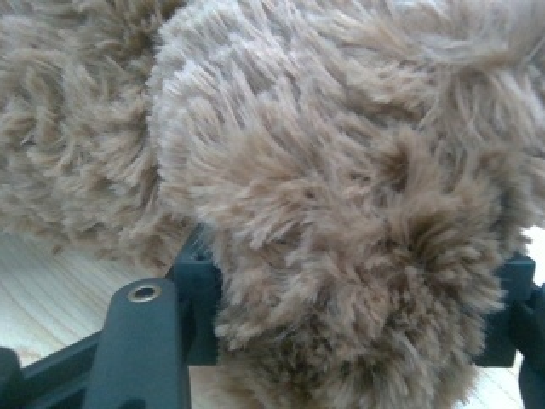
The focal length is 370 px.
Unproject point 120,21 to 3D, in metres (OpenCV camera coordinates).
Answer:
(-0.039, -0.047, 0.098)

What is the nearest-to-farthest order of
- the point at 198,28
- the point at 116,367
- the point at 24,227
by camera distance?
the point at 116,367 < the point at 198,28 < the point at 24,227

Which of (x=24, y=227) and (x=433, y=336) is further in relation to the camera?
(x=24, y=227)

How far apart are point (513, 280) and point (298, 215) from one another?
0.145 ft

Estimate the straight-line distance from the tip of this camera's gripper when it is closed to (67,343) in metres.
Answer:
0.11

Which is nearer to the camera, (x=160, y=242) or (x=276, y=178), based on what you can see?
(x=276, y=178)

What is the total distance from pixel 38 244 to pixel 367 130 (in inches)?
7.24

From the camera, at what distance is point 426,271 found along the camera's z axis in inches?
2.64

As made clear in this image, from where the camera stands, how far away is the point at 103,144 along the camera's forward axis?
100 millimetres

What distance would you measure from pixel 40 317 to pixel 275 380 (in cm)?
12.8

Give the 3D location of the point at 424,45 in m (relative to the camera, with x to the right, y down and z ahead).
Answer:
(0.028, -0.029, 0.065)

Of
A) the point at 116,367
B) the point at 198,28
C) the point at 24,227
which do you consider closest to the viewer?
the point at 116,367

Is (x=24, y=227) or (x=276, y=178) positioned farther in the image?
(x=24, y=227)

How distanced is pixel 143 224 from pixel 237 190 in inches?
1.60

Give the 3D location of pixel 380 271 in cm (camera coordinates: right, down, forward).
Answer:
(2.0, 1.2, 6.6)

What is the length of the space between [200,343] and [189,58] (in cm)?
6.1

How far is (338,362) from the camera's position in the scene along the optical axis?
69mm

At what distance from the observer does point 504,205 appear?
0.07 m

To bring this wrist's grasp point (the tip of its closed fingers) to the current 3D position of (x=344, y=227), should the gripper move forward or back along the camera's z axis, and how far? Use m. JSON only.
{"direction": "back", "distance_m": 0.044}

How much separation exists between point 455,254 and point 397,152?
0.02 meters

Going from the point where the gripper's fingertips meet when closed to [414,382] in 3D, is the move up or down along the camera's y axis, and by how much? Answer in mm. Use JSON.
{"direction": "down", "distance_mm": 26}

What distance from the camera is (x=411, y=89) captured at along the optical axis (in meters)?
0.06

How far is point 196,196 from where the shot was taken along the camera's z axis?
7.5 centimetres

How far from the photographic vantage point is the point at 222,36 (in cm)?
7.8

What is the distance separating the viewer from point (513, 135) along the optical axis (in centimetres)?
6.2

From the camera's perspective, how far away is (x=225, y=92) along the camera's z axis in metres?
0.07

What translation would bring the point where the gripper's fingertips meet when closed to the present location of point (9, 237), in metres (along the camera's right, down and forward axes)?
(-0.150, 0.010, 0.085)
